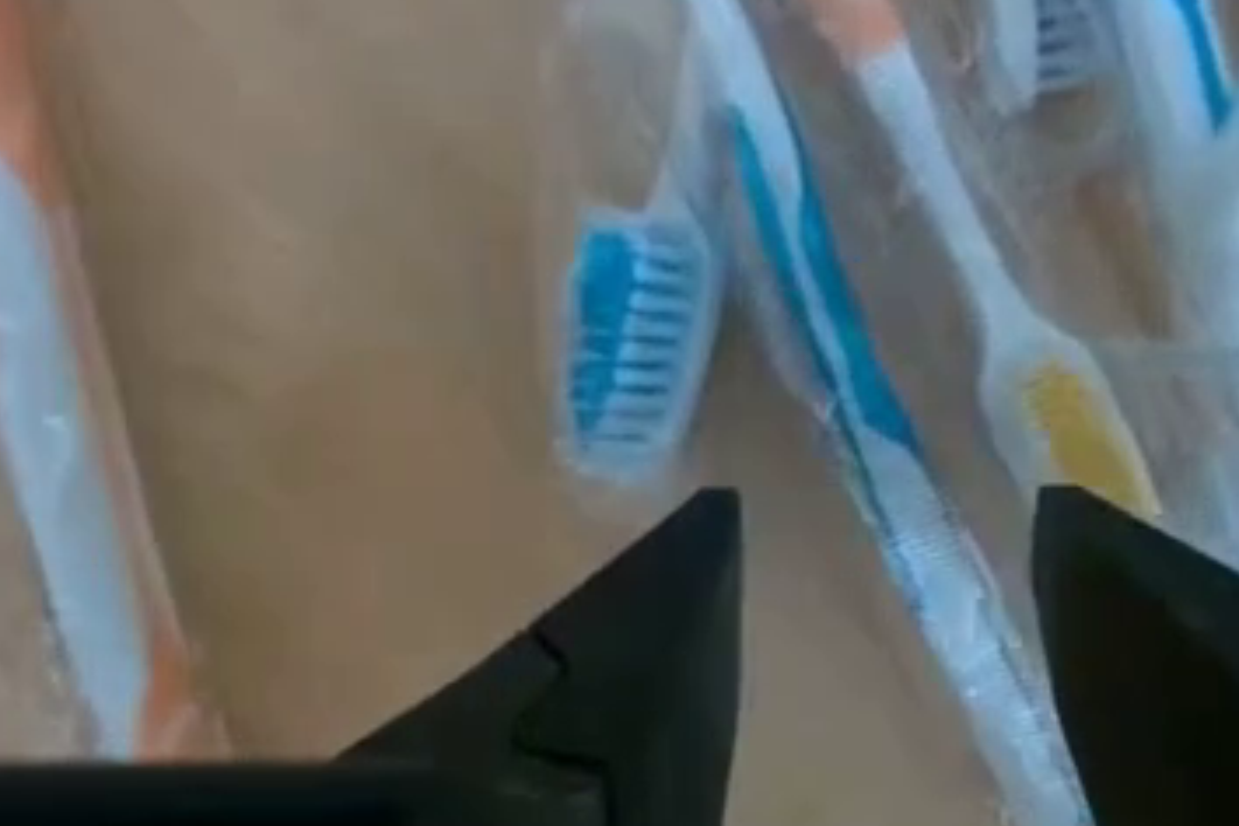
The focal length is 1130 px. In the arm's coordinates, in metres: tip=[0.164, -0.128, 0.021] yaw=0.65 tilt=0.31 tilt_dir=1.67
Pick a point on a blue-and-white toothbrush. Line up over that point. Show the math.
Blue-and-white toothbrush: at (855, 386)
Going straight down, the gripper lands at: (848, 491)
Offset right in the picture: about 0.000 m
Offset up in the picture: about 0.011 m
Picture right, in the arm's axes = (cos(yaw), sin(yaw)) = (cos(0.65), sin(0.65)) = (0.796, 0.605)
Picture up, in the arm's axes = (-sin(yaw), cos(yaw)) = (-0.605, 0.796)
Move = offset right * picture right + offset up * picture up = 0.000 * (0.796, 0.605) + 0.011 * (-0.605, 0.796) = (-0.007, 0.009) m
New position = tip + move = (0.164, -0.128) + (-0.007, 0.009) = (0.157, -0.119) m
Length of the move = sqrt((-0.007)^2 + 0.009^2) = 0.011 m
Lined up before the move (within 0.02 m)? 0.011 < 0.02, so yes
